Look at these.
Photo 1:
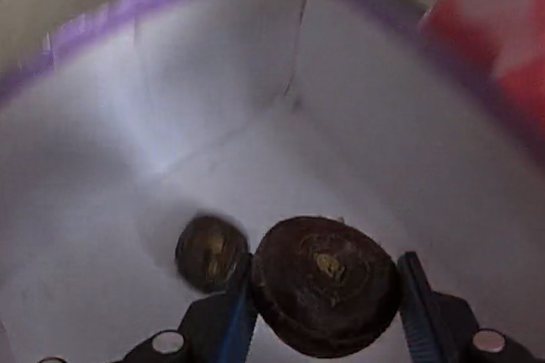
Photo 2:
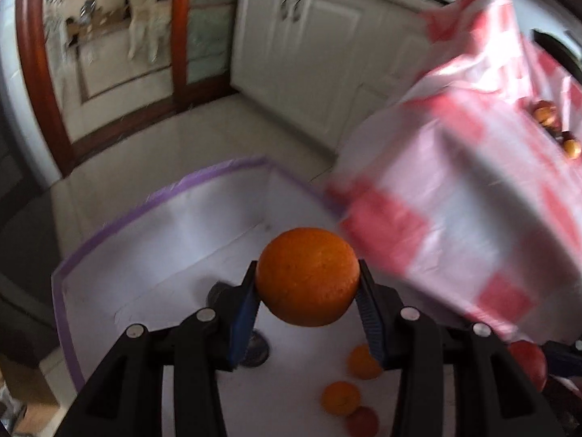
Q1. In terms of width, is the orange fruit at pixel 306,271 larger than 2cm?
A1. Yes

